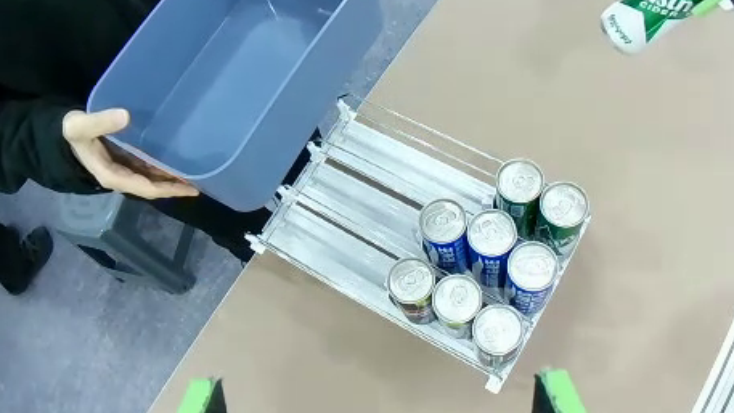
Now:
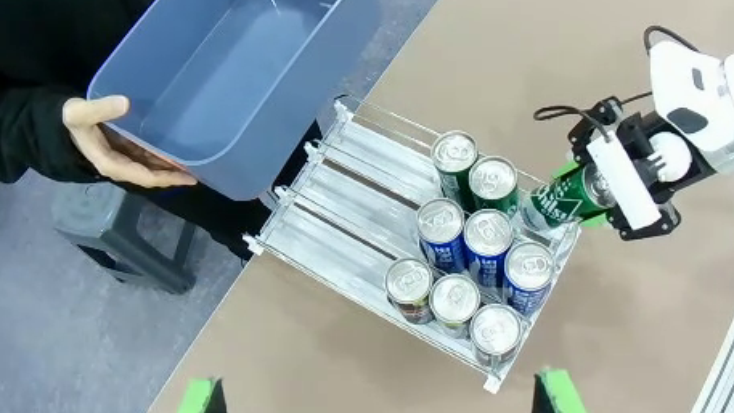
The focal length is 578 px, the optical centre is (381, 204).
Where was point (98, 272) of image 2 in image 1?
[98, 272]
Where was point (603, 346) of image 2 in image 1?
[604, 346]
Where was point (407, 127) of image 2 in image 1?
[408, 127]
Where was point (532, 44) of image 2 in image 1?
[533, 44]
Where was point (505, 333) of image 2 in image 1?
[507, 333]
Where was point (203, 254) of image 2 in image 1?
[203, 254]
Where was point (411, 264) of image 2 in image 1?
[414, 264]
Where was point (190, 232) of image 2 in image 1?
[189, 232]
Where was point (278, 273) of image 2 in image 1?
[280, 273]
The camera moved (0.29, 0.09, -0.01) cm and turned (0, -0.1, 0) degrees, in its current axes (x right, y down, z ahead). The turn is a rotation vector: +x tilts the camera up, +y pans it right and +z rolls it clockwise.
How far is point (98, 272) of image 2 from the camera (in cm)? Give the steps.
In image 1: (98, 272)
Lens distortion: too large to triangulate
Depth ≈ 184.3 cm
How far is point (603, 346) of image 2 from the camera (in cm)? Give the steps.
In image 1: (604, 346)
Lens distortion: too large to triangulate
Depth ≈ 65.3 cm
